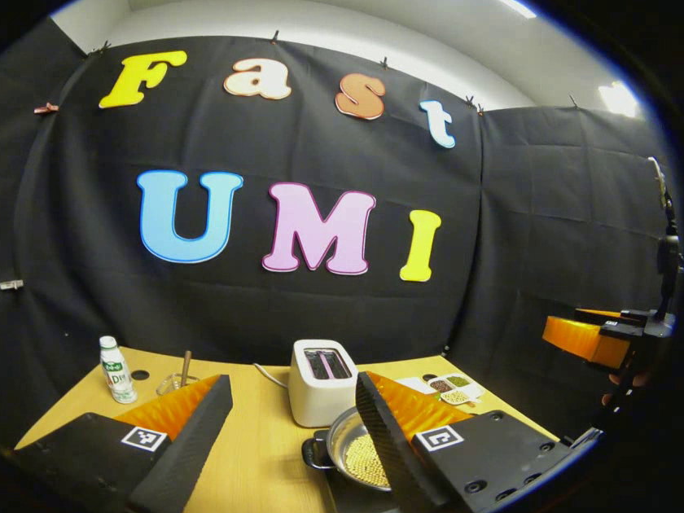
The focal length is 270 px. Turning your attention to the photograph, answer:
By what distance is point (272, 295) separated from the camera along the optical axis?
2.685 feet

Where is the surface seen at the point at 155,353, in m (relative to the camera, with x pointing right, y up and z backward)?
(-0.576, -0.357, -0.625)

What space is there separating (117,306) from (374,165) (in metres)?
1.03

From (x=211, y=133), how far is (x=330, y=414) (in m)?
0.91

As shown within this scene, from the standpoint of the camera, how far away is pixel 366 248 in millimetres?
920

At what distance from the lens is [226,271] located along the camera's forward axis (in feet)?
2.45

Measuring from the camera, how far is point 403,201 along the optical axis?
0.96 meters

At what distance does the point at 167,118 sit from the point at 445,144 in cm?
110.6

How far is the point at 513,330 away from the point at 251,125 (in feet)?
4.34

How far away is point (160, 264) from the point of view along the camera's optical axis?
2.140ft

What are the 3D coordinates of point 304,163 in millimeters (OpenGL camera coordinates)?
(-112, 344, -803)

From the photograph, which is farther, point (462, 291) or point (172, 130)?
point (462, 291)

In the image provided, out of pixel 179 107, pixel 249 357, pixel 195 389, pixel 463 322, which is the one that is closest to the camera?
pixel 195 389

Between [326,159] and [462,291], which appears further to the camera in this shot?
[462,291]

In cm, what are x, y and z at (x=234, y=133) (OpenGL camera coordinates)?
(-32.0, 44.4, -69.2)

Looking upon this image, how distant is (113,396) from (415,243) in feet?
3.58

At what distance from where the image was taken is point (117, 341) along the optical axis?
1.928 ft

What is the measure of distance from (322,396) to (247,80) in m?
1.06

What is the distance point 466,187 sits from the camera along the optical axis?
1090mm

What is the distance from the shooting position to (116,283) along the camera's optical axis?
585 mm

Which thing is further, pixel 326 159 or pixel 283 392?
pixel 326 159

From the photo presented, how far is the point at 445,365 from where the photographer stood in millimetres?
807

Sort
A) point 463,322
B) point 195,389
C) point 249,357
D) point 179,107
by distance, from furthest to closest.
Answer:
1. point 463,322
2. point 249,357
3. point 179,107
4. point 195,389
